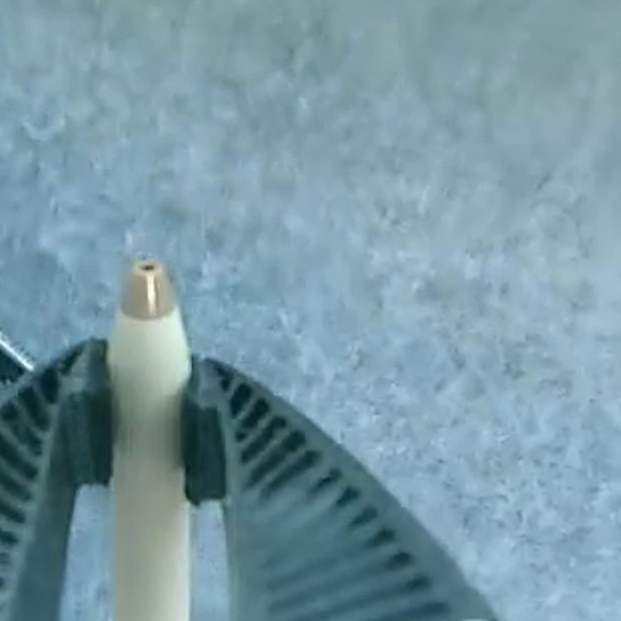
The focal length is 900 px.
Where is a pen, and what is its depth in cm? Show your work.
Position in the image: (148, 394)
Edges: (112, 471), (184, 471)
Apparent span = 184 − 112 = 72 px
Real span ≈ 1.0 cm
Depth = focal length × real span / apparent span = 900 × 1.0 / 72 = 12.5 cm
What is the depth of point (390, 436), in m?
0.25
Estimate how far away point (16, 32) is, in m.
0.28
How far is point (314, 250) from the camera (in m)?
0.26
